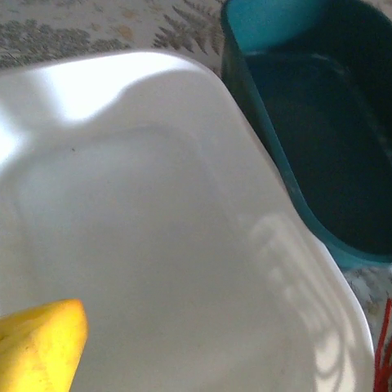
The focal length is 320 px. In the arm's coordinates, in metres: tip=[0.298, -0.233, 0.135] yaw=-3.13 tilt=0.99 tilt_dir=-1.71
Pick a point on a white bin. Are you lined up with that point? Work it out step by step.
White bin: at (137, 204)
Going straight down, the gripper lands at: (201, 347)
Gap right in the image ≈ -0.050 m
Gap up in the image ≈ 0.092 m
Image right, in the arm's axes = (cos(yaw), sin(yaw)) = (cos(-3.13), sin(-3.13)) = (-1.000, -0.012)
Image up, in the arm's axes = (-sin(yaw), cos(yaw)) = (0.012, -1.000)
Move = gap right · image right + gap up · image up = -0.050 · (-1.000, -0.012) + 0.092 · (0.012, -1.000) = (0.051, -0.091) m
Target = tip + move = (0.298, -0.233) + (0.051, -0.091) = (0.349, -0.324) m
Distance to move = √(0.051² + (-0.091)²) = 0.104 m
Lined up (within 0.02 m)? 0.104 ≥ 0.02, so no
